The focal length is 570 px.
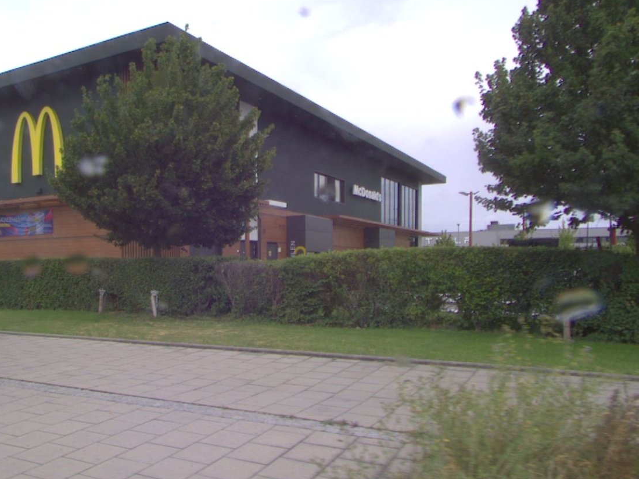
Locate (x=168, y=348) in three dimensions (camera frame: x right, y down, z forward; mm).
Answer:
(-2325, 1615, 8503)

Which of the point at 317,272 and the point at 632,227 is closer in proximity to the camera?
the point at 632,227

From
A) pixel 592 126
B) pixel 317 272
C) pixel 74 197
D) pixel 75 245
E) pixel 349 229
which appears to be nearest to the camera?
pixel 592 126

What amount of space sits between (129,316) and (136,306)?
940mm

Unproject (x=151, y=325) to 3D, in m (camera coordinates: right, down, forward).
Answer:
(-3.39, 1.67, 11.16)

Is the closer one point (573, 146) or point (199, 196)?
point (573, 146)

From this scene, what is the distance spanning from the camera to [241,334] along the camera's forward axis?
9.79m

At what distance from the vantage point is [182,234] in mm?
13688

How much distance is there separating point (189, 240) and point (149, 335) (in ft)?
16.0

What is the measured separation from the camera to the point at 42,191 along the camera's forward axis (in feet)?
77.7

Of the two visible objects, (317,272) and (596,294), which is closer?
(596,294)

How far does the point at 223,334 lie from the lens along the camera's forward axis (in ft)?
32.1

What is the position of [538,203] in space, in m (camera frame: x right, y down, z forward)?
(3.51, -0.54, 10.05)

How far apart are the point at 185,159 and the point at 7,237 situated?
54.6 feet

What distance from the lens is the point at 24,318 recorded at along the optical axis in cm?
1238

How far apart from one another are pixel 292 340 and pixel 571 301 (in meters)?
4.41

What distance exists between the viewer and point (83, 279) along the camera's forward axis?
14.5 metres

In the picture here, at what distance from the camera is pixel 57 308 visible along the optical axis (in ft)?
48.7

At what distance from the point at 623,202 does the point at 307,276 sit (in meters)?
5.81

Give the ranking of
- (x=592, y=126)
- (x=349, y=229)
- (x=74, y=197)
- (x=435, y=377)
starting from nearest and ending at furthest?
(x=435, y=377)
(x=592, y=126)
(x=74, y=197)
(x=349, y=229)

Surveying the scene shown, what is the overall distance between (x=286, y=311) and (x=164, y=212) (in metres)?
3.54

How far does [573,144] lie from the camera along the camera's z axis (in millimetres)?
8356

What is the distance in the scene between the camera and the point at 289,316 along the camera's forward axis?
1186cm
